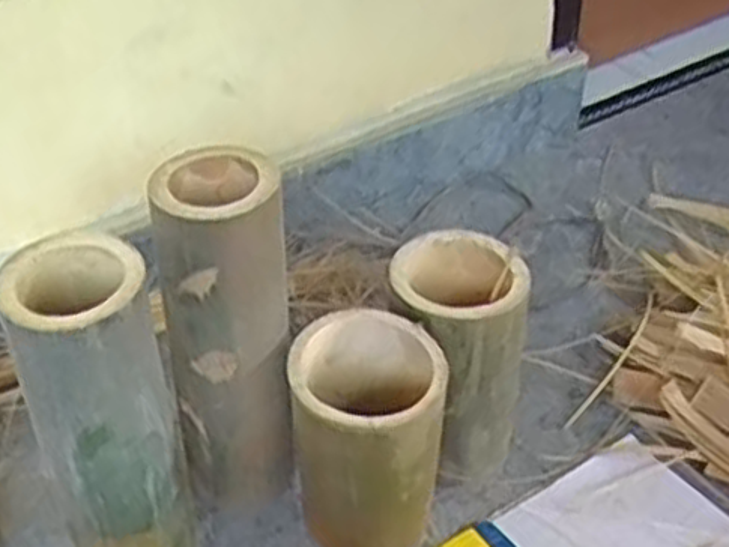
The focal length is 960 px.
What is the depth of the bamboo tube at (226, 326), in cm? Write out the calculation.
Opposite edges: (205, 146), (256, 504)
Actual size: about 24.9 cm
Size in pixels = sqrt((256 - 205)^2 + (504 - 146)^2) = 362 px
Distance = focal length * actual size / size in pixels = 960 * 24.9 / 362 = 66.0 cm
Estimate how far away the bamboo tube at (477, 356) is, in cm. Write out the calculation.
Opposite edges: (423, 234), (493, 470)
Actual size: about 18.5 cm
Size in pixels = sqrt((493 - 423)^2 + (470 - 234)^2) = 246 px
Distance = focal length * actual size / size in pixels = 960 * 18.5 / 246 = 72.2 cm
